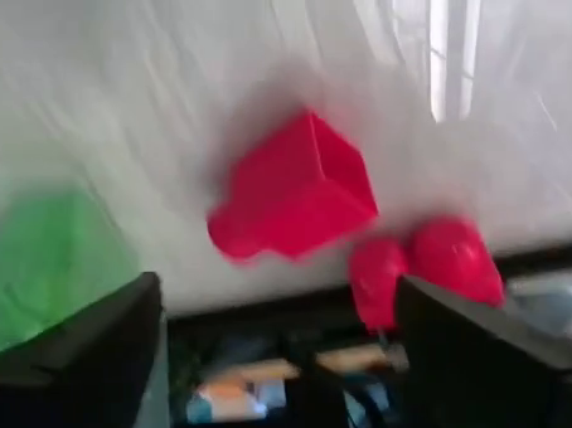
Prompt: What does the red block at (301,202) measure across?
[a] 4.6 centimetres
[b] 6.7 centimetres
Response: a

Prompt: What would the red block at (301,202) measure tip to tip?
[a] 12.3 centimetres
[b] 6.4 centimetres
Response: b

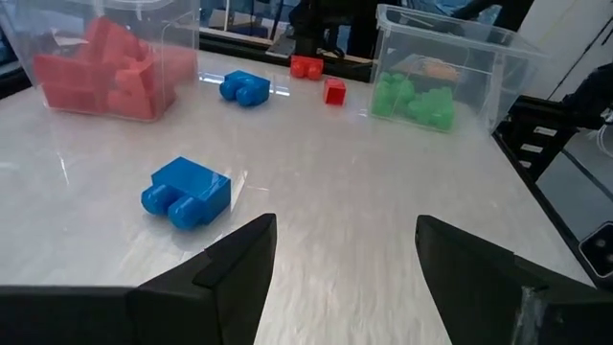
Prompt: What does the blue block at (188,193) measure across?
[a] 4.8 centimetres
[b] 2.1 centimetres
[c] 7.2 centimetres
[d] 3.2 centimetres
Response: c

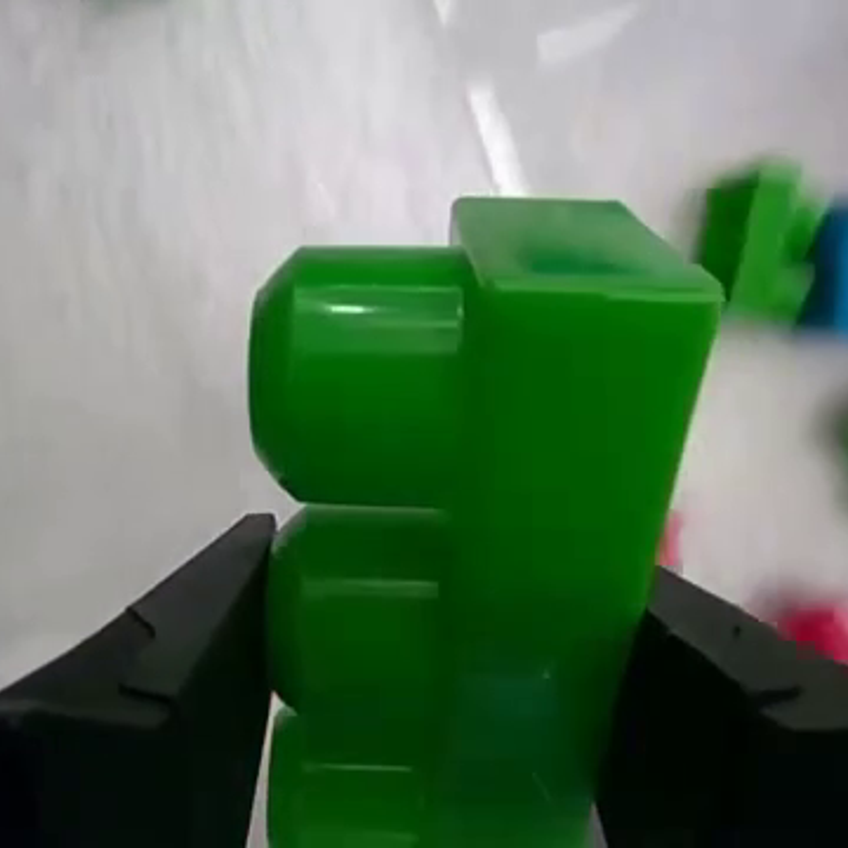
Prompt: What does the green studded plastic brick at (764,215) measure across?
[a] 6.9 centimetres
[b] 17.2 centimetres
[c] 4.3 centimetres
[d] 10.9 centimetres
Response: c

